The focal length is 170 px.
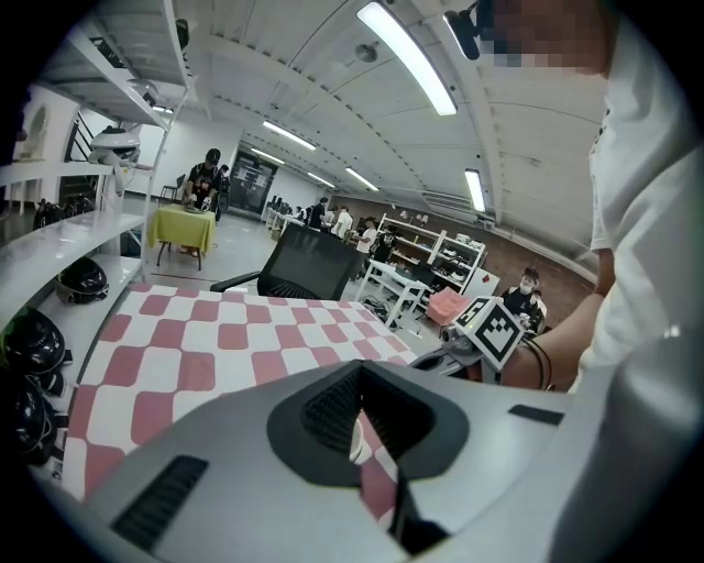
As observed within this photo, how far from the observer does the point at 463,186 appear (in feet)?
8.96

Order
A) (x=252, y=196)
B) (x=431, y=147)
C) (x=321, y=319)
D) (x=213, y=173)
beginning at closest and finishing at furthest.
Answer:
(x=321, y=319), (x=213, y=173), (x=431, y=147), (x=252, y=196)

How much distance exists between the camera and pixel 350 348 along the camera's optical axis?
45.0 centimetres

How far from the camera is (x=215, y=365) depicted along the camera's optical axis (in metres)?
0.23

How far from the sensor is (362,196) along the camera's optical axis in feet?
16.56

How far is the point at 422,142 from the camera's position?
211.1 cm

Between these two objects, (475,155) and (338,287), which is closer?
(338,287)

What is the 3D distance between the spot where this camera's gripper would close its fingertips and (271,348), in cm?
30.6

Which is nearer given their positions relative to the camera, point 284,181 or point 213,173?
point 213,173

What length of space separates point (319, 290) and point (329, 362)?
56.6 centimetres

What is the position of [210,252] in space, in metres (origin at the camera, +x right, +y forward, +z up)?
(-2.346, 2.207, 0.461)

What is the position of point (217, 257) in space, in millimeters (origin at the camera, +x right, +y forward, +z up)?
(-2139, 2160, 355)

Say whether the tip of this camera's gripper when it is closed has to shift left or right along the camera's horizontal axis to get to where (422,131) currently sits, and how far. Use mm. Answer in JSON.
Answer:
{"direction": "right", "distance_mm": 1007}

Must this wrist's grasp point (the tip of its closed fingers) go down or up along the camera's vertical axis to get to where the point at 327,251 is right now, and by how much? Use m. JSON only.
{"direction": "up", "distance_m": 0.221}

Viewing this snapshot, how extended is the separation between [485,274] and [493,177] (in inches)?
73.53

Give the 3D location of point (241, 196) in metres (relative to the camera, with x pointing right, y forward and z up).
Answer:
(-3.725, 4.538, 2.790)

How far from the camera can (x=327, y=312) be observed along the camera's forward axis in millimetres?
577

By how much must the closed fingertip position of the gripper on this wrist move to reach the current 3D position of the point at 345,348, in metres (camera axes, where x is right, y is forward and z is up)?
(-0.031, 0.332, -0.134)

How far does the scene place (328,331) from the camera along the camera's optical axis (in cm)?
47.9

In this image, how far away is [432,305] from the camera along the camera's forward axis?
9.624ft

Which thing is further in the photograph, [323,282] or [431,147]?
[431,147]

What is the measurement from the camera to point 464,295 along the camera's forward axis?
10.051 ft

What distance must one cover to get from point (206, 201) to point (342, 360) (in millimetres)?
2573

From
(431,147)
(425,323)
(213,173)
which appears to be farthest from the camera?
(425,323)

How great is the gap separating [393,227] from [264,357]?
475.2 cm

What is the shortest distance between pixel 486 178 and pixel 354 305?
3197mm

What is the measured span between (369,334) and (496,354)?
16.87 inches
